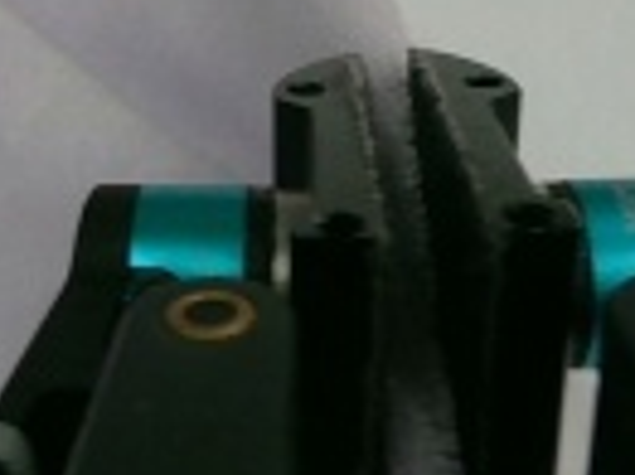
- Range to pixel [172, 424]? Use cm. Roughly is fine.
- Around 6 centimeters
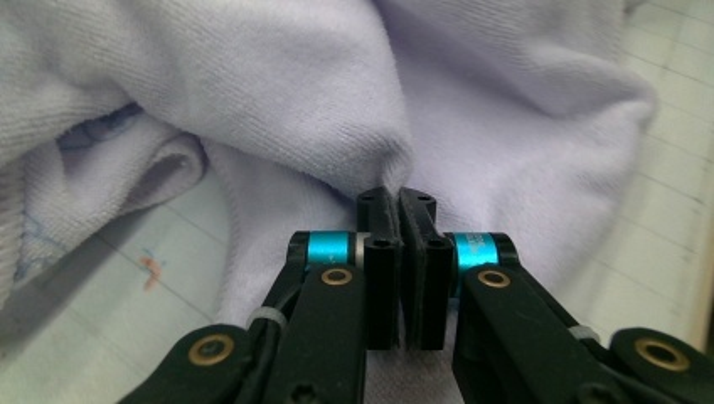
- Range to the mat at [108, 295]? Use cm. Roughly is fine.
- Around 11 centimeters
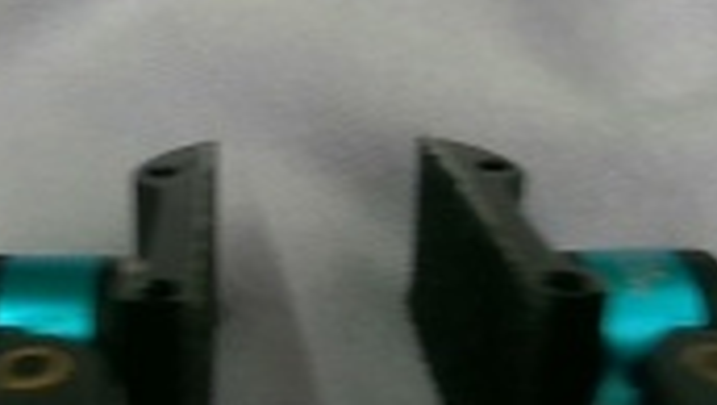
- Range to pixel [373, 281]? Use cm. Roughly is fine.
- Around 12 centimeters
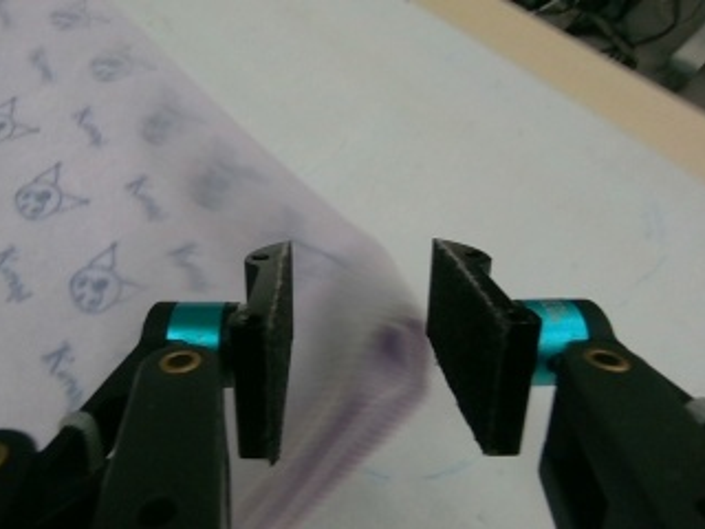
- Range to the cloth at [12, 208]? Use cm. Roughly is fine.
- Around 18 centimeters
